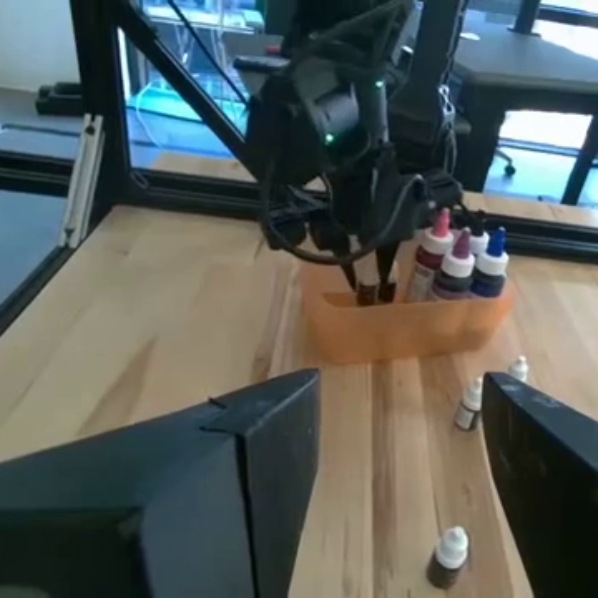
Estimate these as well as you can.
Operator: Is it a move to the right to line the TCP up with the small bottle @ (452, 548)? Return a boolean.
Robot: true
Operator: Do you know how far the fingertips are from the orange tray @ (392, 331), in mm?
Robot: That's about 357 mm.
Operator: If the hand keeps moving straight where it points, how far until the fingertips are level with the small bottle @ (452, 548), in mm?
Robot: Something like 142 mm.
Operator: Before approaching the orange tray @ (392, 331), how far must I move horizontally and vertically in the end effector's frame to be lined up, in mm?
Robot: Move the gripper 18 mm right and 134 mm down.
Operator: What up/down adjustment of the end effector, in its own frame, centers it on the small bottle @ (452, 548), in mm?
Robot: You'd move 187 mm down.
